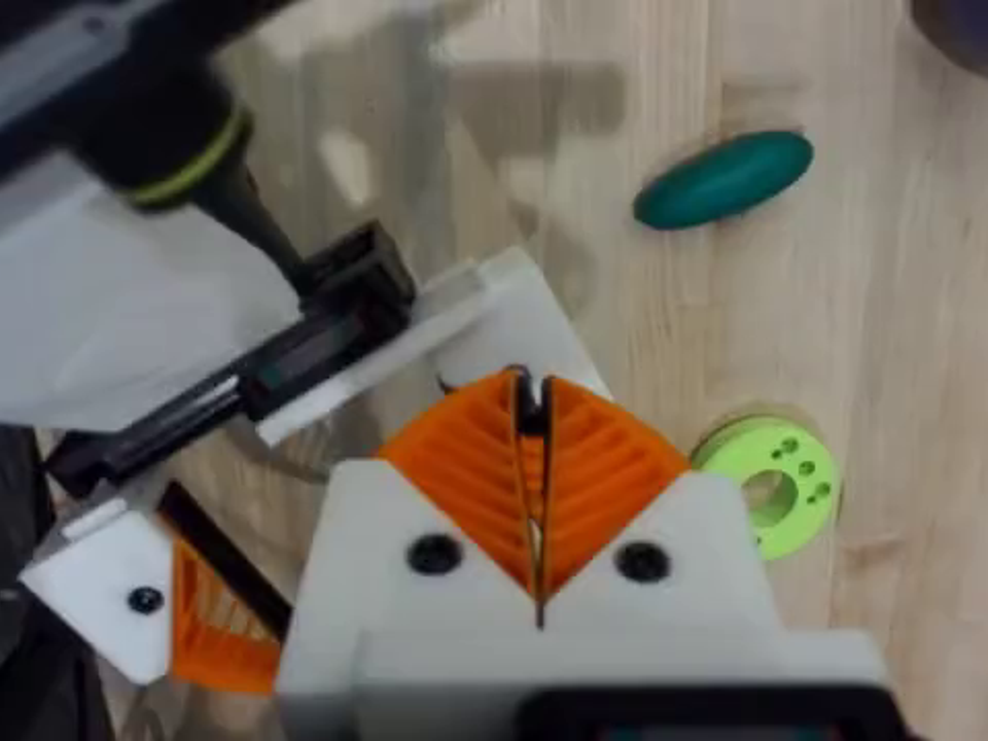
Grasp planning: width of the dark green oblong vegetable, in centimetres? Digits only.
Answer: 3
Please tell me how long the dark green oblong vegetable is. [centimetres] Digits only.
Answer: 9
